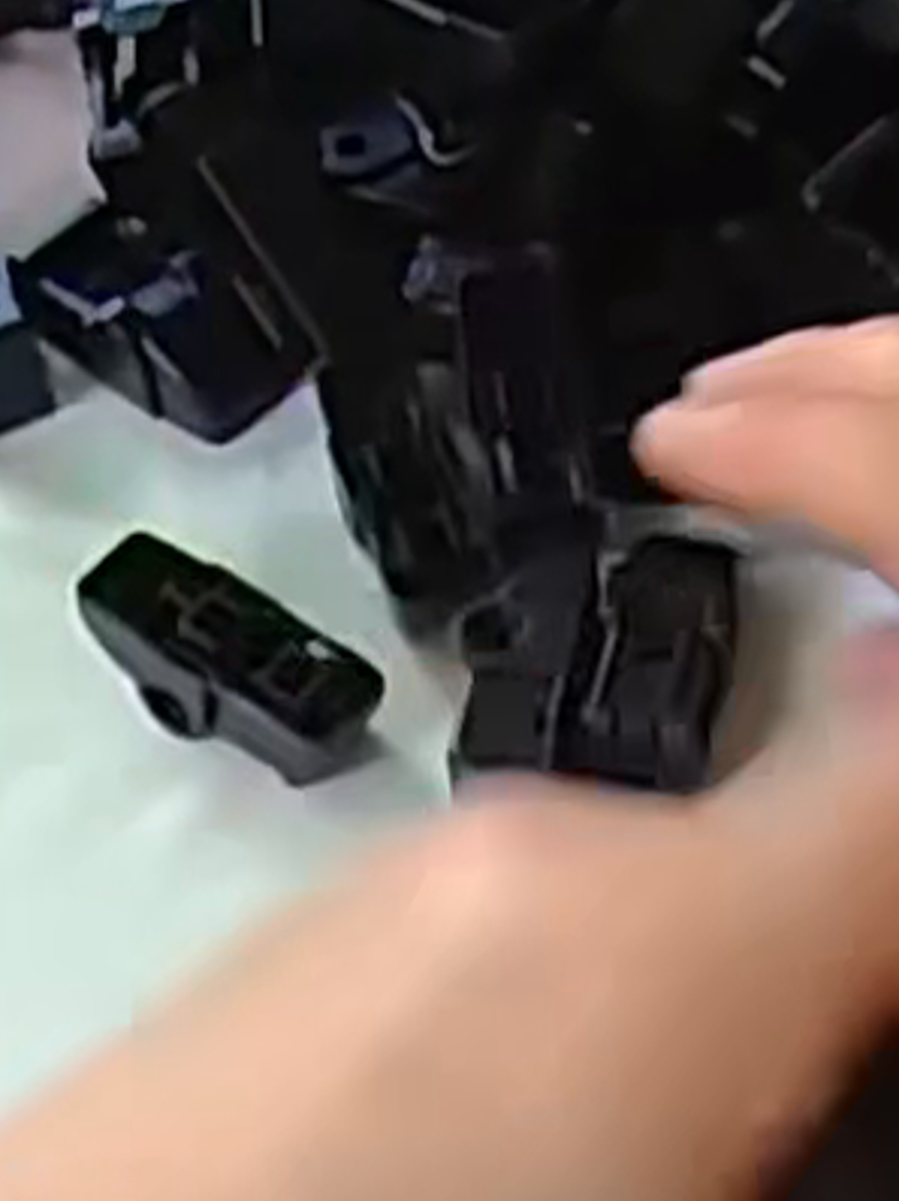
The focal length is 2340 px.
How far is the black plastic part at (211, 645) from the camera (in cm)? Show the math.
Opposite edges: (81, 575), (367, 758)
Actual span ≈ 4.9 cm
Span in the image = √((367 − 81)² + (758 − 575)²) = 340 px
Depth = focal length × actual span / span in the image = 2340 × 4.9 / 340 = 33.7 cm
